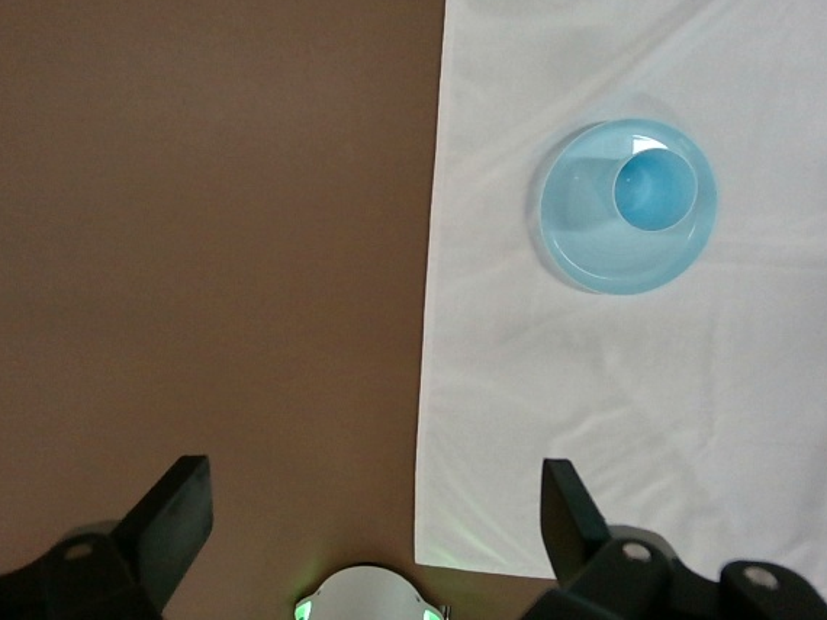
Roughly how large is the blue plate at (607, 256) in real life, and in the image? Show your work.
True span ≈ 18.5 cm
Opposite edges: (540, 206), (716, 206)
Apparent span = 716 − 540 = 176 px
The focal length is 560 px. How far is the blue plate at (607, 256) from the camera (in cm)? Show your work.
Depth = focal length × true span / apparent span = 560 × 18.5 / 176 = 58.9 cm
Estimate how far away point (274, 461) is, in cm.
67.9
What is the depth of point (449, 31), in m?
0.569
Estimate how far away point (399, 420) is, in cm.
66.2
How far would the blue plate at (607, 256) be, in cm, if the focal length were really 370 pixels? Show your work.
Depth = focal length × true span / apparent span = 370 × 18.5 / 176 = 38.9 cm
